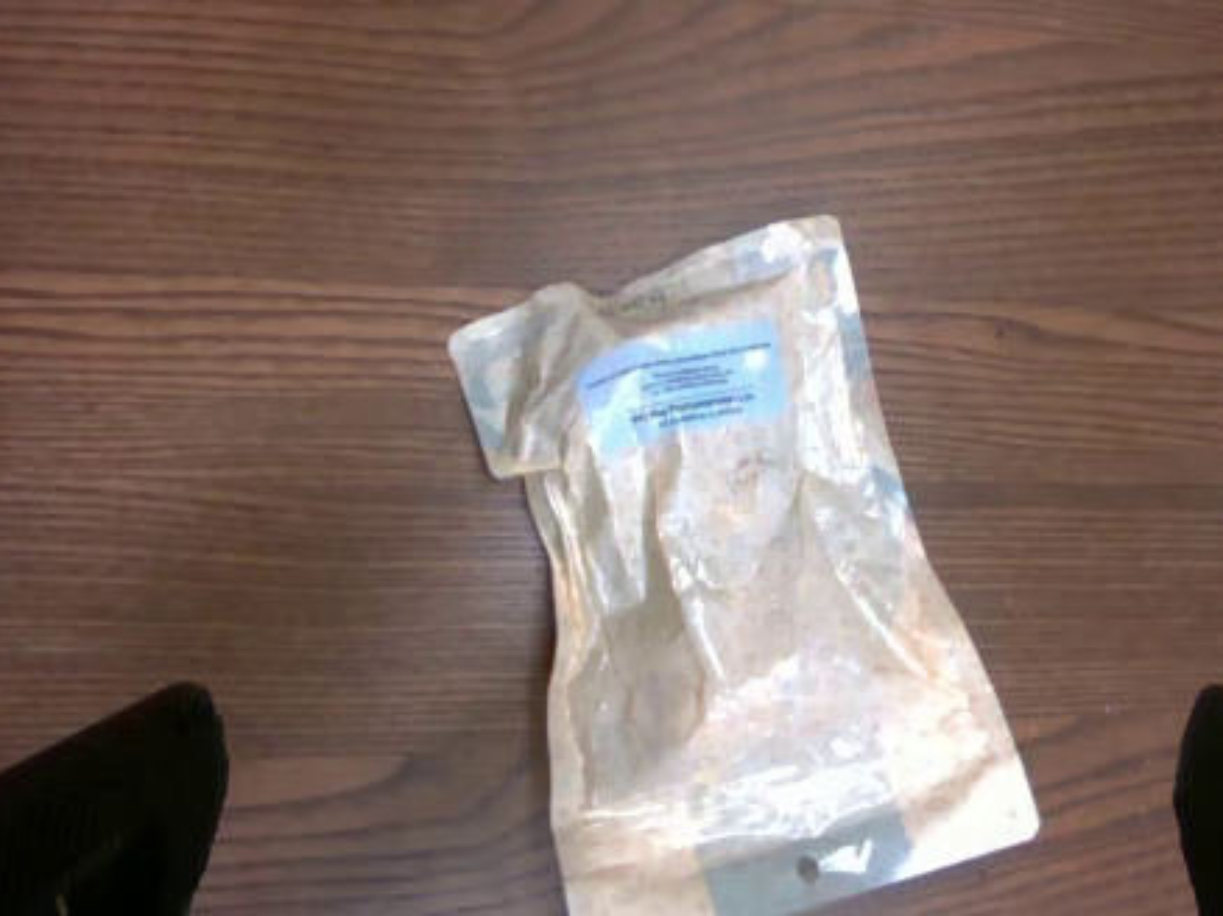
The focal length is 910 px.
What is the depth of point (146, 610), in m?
0.296
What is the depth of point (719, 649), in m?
0.294
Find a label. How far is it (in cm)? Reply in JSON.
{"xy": [685, 381], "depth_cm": 30.6}
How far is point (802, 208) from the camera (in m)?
0.357
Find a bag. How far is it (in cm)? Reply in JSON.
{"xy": [788, 766], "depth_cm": 29.7}
